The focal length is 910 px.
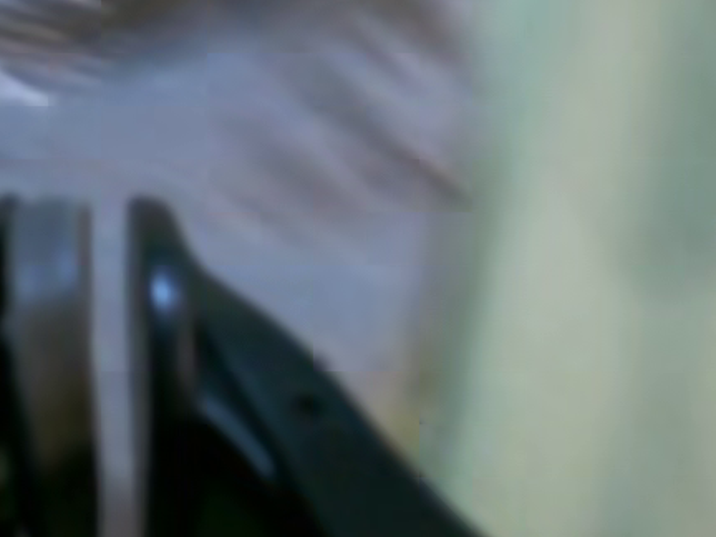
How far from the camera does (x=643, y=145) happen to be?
264 millimetres

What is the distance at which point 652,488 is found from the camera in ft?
0.786

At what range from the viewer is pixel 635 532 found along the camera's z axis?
0.235 metres

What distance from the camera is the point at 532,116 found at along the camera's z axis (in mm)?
254

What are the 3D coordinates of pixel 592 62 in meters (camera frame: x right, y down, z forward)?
(0.057, -0.053, 0.265)

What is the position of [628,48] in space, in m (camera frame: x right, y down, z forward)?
(0.067, -0.057, 0.270)

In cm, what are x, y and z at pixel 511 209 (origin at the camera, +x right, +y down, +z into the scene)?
(3.5, -1.4, 24.4)

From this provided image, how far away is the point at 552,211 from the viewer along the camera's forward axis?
249mm

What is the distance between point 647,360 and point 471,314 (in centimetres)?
4.6

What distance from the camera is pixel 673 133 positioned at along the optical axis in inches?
10.56

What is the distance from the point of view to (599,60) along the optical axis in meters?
0.266

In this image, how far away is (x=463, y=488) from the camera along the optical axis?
0.220 metres

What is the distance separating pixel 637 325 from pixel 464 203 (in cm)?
5.2

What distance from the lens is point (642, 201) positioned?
25.9cm
